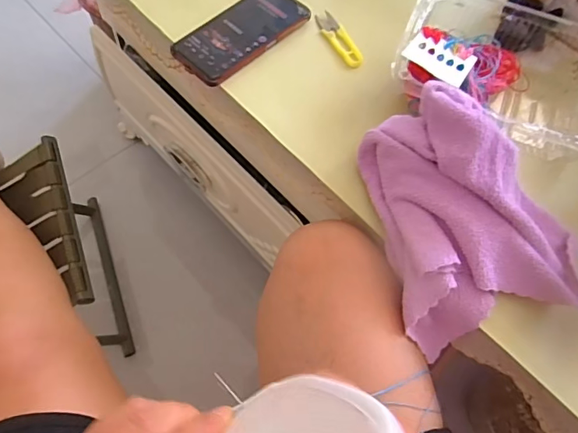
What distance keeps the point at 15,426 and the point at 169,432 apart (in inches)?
13.35

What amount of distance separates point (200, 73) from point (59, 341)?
0.342 m

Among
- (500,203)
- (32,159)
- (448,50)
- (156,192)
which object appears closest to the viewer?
(500,203)

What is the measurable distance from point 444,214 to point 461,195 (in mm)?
21

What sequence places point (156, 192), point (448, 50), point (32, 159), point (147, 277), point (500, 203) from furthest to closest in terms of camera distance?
point (156, 192), point (147, 277), point (32, 159), point (448, 50), point (500, 203)

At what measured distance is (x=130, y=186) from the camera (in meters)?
1.258

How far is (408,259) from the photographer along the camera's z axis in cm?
41.6

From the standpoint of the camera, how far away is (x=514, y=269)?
0.411 meters

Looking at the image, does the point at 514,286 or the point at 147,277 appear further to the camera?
the point at 147,277

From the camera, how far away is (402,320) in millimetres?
416

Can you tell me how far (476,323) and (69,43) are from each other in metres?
1.288

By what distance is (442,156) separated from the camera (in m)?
0.409

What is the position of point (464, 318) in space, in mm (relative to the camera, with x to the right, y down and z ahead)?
(151, 89, 413)

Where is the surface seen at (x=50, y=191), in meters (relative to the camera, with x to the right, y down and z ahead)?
(-0.367, -0.038, 0.672)

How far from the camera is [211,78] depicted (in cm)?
50.0

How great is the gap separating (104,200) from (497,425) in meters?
1.054

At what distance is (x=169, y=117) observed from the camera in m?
0.744

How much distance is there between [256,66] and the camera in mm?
524

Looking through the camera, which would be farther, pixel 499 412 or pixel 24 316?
pixel 499 412

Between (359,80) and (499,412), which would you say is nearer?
(359,80)

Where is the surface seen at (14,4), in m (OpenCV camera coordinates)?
(-0.806, -0.620, 1.290)

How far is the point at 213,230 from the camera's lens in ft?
4.102

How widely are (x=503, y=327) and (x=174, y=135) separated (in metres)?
0.565
